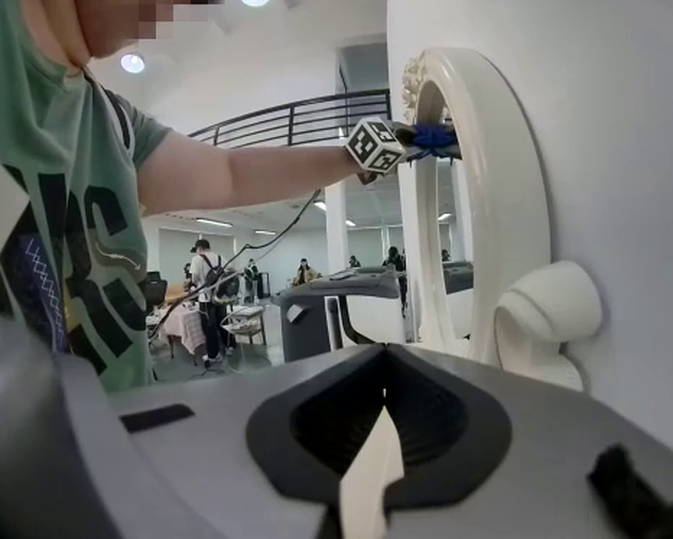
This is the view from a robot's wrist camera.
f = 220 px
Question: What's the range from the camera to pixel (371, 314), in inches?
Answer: Roughly 42.4 in from the viewpoint.

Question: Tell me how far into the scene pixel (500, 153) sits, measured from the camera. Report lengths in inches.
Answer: 4.5 in or so.

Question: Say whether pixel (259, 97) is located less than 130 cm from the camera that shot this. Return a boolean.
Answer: False

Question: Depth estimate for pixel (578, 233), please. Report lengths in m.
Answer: The camera is 0.081 m from pixel (578, 233).

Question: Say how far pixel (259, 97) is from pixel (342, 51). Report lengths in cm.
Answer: Best guess: 155.6 cm.

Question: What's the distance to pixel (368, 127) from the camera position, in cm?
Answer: It's roughly 31.2 cm from the lens.

